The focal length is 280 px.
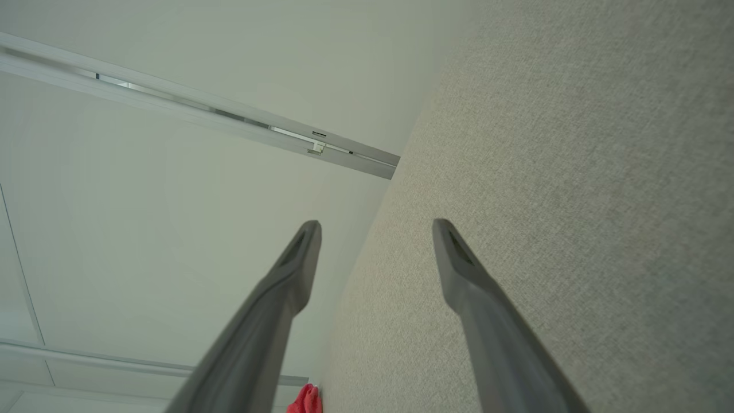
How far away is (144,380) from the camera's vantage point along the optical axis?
91.8 centimetres

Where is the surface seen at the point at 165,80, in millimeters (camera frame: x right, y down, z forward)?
(-429, -267, 587)

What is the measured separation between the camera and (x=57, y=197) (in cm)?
66.0

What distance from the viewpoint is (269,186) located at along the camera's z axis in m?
0.739

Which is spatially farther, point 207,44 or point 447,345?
point 207,44

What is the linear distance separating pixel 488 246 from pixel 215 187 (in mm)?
704

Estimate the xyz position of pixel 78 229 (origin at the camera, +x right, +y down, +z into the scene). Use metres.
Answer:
(-0.752, 0.062, 0.704)

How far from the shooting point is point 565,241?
0.149 m

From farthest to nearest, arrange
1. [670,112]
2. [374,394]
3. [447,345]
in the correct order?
[374,394], [447,345], [670,112]

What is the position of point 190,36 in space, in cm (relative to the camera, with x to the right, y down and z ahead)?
(-36.4, -34.6, 56.6)

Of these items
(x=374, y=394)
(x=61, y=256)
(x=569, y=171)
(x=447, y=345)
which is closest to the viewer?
(x=569, y=171)

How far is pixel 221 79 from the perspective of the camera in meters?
0.615

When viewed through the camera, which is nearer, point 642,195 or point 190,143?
point 642,195

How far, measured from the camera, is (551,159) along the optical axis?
167 millimetres

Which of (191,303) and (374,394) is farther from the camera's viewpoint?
(191,303)

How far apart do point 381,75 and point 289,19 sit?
22.4 centimetres

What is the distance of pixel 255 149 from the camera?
691mm

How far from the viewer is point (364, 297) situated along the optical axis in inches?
15.65

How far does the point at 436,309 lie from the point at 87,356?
4.092 feet

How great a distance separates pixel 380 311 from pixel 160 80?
0.649 metres

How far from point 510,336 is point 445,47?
2.311 feet

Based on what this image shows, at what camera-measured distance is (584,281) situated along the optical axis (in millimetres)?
136

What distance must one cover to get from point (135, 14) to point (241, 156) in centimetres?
33.7
